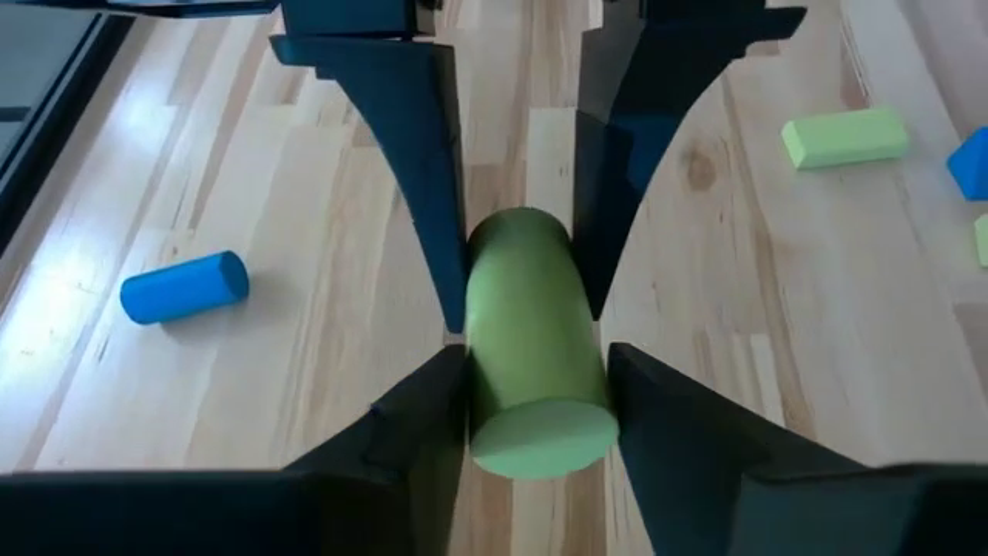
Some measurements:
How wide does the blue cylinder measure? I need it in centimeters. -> 3.2 cm.
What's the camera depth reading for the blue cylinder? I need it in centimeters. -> 28.8 cm.
